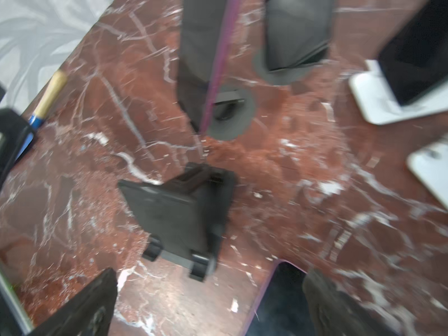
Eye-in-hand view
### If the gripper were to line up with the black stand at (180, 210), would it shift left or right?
My answer: left.

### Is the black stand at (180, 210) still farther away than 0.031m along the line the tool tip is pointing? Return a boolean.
true

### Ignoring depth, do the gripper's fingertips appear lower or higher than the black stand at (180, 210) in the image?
The gripper's fingertips are lower in the image.

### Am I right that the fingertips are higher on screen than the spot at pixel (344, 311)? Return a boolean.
True.

